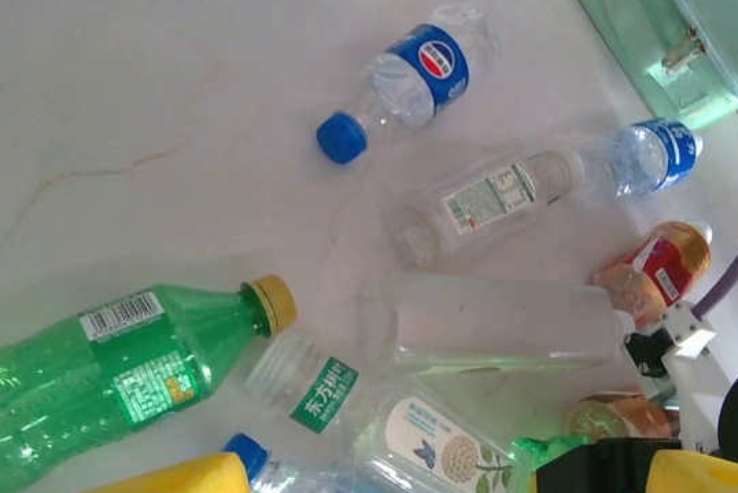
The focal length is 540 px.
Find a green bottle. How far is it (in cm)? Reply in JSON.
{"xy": [131, 361], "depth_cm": 22.8}
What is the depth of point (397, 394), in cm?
29.4
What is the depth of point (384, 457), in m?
0.274
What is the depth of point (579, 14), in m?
0.554
